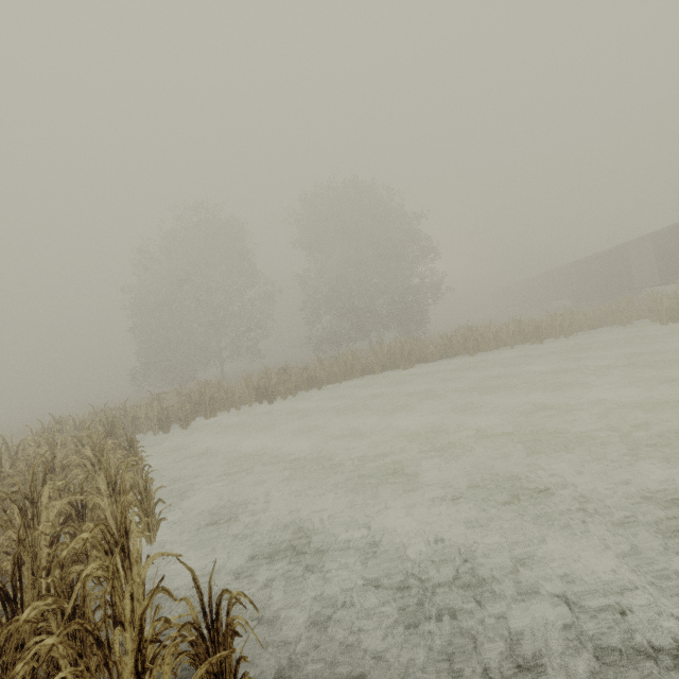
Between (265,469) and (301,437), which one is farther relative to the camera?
(301,437)

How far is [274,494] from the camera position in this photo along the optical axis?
7137mm

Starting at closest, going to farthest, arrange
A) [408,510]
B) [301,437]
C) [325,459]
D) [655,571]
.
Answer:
[655,571], [408,510], [325,459], [301,437]

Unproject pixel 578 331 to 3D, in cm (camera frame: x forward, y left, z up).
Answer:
(2228, -1570, 52)

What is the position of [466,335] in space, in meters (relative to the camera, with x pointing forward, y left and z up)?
(21.62, -8.08, 0.24)

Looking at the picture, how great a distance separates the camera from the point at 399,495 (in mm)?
6160

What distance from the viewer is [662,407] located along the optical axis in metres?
8.18

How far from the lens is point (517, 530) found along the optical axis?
181 inches

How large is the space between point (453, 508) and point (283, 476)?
13.7 ft

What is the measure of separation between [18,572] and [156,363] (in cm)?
3300

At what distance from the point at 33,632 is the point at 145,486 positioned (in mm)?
3279

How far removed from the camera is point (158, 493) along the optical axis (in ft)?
27.4

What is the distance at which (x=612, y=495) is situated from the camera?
501 cm

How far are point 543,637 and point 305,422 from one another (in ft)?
36.8

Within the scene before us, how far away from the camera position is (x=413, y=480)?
6.72 m

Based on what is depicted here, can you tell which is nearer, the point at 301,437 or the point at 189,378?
the point at 301,437

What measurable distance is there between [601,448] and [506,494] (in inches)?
105

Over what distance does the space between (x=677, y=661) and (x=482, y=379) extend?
1384cm

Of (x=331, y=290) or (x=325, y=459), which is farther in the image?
(x=331, y=290)

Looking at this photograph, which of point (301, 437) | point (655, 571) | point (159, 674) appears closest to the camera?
point (159, 674)

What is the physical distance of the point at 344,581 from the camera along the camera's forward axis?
13.7 feet
